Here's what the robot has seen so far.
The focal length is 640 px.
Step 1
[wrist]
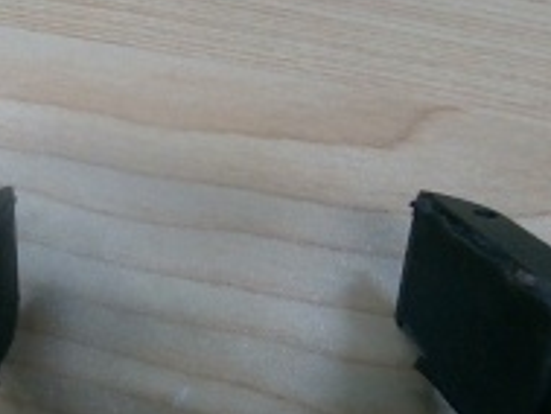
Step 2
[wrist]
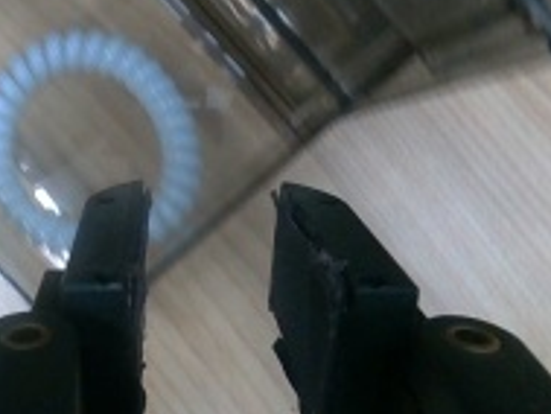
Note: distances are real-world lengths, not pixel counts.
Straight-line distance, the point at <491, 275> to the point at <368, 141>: 6 centimeters.
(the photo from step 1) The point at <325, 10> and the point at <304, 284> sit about 7 centimeters from each other.
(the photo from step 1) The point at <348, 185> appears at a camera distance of 13 centimeters.
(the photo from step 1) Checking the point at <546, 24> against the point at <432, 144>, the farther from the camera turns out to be the point at <546, 24>.
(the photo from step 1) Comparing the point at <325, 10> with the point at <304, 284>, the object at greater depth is the point at <325, 10>.
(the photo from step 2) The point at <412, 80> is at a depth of 13 centimeters.
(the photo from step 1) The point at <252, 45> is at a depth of 14 centimeters.
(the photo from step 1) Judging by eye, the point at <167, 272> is 11 centimeters from the camera.
